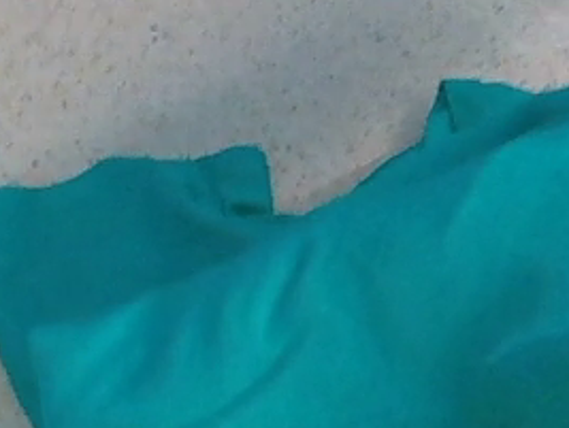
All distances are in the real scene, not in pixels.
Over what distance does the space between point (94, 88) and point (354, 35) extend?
0.497 feet

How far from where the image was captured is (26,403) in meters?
0.344

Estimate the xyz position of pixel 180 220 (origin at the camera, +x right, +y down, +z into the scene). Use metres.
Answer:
(-0.049, 0.003, 0.391)

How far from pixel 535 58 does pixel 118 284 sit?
0.898 feet

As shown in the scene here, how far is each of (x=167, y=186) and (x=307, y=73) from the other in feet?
0.367

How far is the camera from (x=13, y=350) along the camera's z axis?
35.5 centimetres

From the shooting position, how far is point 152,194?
400mm

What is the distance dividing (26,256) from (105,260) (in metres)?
0.036

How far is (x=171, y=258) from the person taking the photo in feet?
1.250

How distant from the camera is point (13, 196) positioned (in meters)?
0.396

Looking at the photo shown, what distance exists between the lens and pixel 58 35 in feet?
1.509

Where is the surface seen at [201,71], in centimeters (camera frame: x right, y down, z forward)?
(-4.6, -7.9, 45.5)

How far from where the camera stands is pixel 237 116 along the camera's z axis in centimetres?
44.1

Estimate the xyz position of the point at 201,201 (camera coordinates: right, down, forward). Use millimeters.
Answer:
(-40, -6, 398)

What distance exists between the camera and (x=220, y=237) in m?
0.384

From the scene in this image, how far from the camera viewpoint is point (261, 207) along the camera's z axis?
401 millimetres

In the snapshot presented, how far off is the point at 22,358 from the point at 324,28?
0.823 ft
